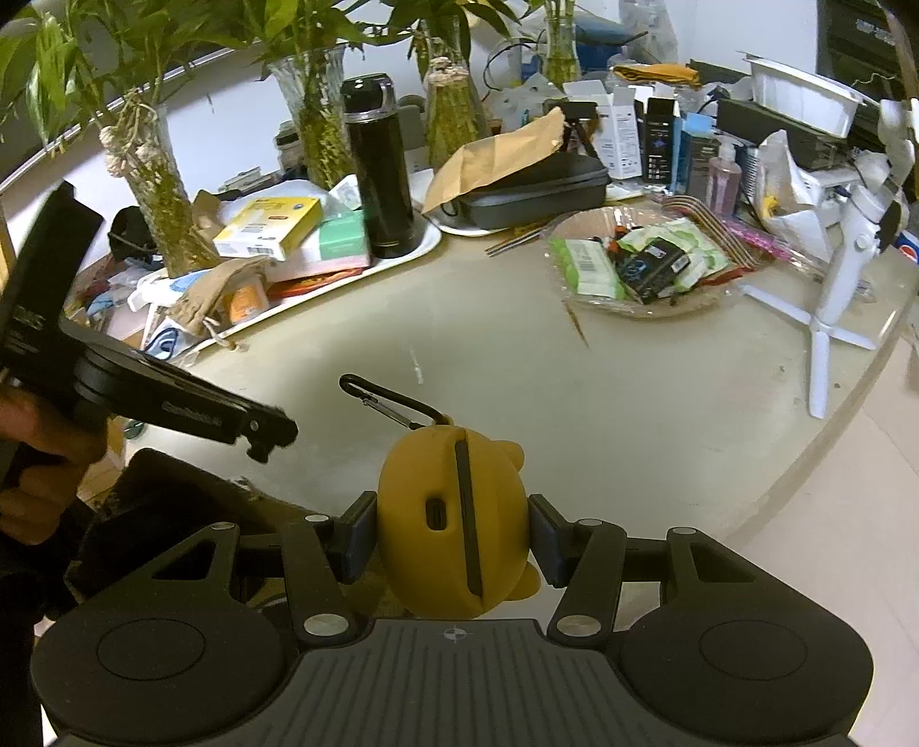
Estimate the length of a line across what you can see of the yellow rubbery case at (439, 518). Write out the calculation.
Real size ~ 4.5 cm
Endpoints: (377, 527), (528, 507)
Size in pixels = sqrt((528 - 377)**2 + (527 - 507)**2) = 152 px
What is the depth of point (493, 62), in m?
0.94
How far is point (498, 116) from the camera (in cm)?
67.6
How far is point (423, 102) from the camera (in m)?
0.82
